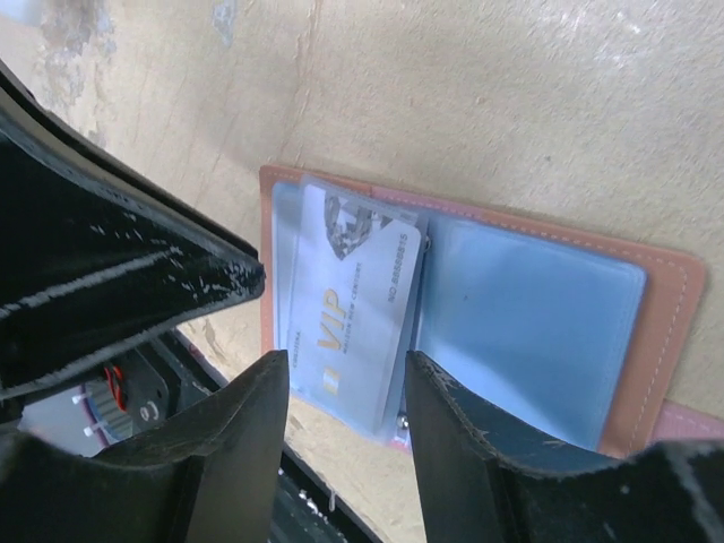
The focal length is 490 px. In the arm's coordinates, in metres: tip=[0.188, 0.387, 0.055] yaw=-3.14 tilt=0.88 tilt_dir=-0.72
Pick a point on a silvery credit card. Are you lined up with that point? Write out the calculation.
Silvery credit card: at (354, 310)
Going straight down, the gripper lands at: (406, 334)
Gap right in the image ≈ -0.023 m
Gap up in the image ≈ 0.004 m
Image right, in the arm's axes = (cos(yaw), sin(yaw)) = (cos(-3.14), sin(-3.14)) = (-1.000, -0.002)
Image up, in the arm's axes = (-sin(yaw), cos(yaw)) = (0.002, -1.000)
Move = gap right × image right + gap up × image up = -0.023 × (-1.000, -0.002) + 0.004 × (0.002, -1.000) = (0.023, -0.004) m
New position = tip + move = (0.188, 0.387) + (0.023, -0.004) = (0.211, 0.383) m
Length of the move = √(0.023² + (-0.004)²) = 0.023 m
Lined up (within 0.02 m)? 0.023 ≥ 0.02, so no
